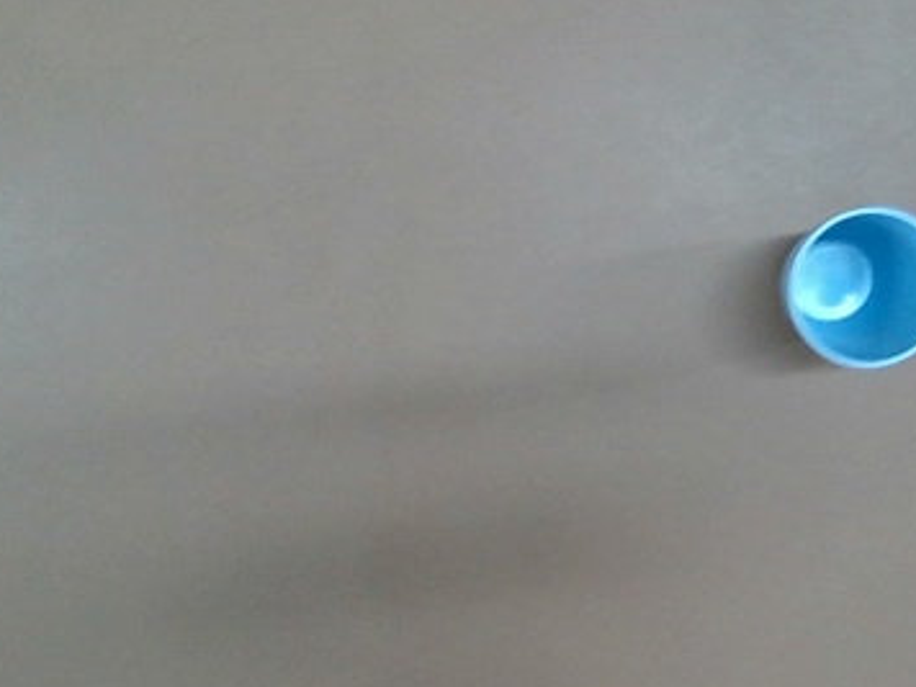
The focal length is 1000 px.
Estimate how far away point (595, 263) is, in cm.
59.6
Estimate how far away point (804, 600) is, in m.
0.63
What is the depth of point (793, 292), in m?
0.55
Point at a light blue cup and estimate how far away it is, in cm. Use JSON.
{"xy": [870, 274], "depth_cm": 59.3}
